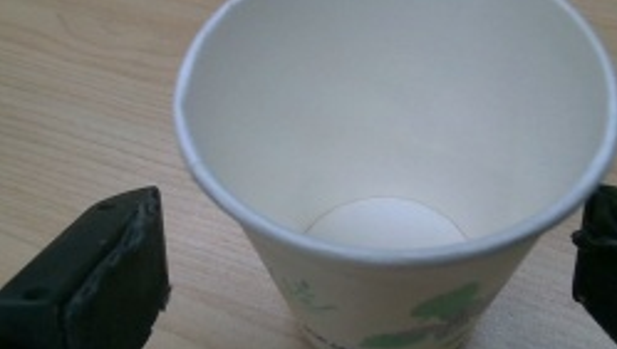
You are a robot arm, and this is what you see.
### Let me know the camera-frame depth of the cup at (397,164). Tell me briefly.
Estimated at 13.3 cm.

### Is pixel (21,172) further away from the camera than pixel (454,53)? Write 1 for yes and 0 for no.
1

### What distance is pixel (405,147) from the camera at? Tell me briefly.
Roughly 12.7 cm.

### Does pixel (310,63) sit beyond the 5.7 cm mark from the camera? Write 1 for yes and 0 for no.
1

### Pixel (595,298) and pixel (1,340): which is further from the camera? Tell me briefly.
Looks like pixel (595,298).

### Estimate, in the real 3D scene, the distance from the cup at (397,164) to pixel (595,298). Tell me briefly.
approx 5.8 cm

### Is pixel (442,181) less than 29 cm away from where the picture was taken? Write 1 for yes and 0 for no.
1

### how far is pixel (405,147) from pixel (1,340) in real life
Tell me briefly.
Roughly 9.0 cm.

